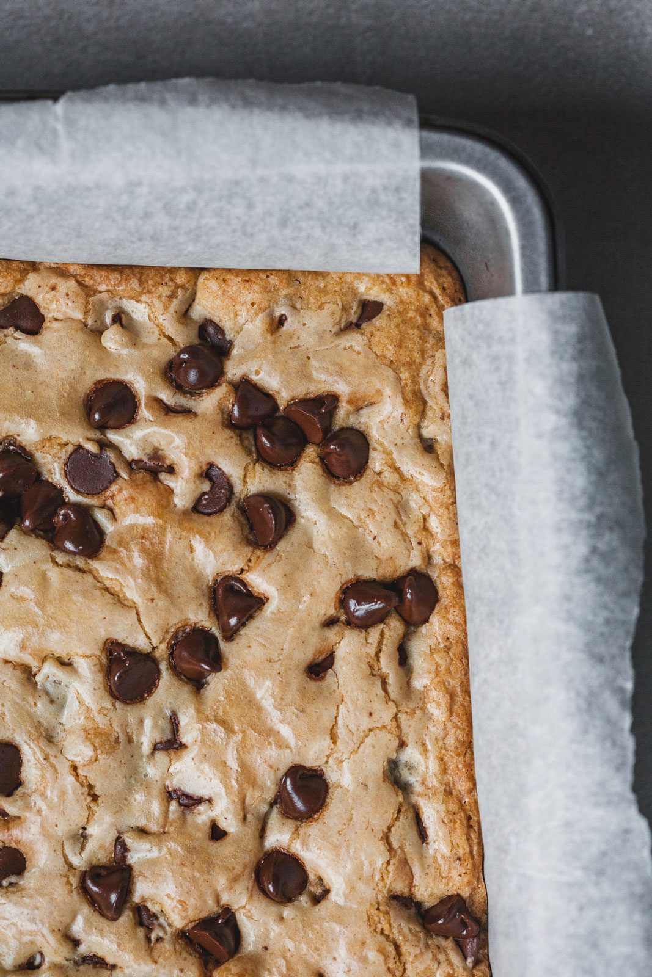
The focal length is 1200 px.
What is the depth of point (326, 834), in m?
0.204
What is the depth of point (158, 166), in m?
0.197
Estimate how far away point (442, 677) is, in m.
0.211
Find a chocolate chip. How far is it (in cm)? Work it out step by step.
Pixel: (234, 604)
Edges: (229, 640), (236, 576)
Span in pixels = √((236 − 229)² + (640 − 576)²) = 64 px
Actual span ≈ 1.1 cm
Distance = focal length × actual span ÷ span in pixels = 1200 × 1.1 ÷ 64 = 20.6 cm
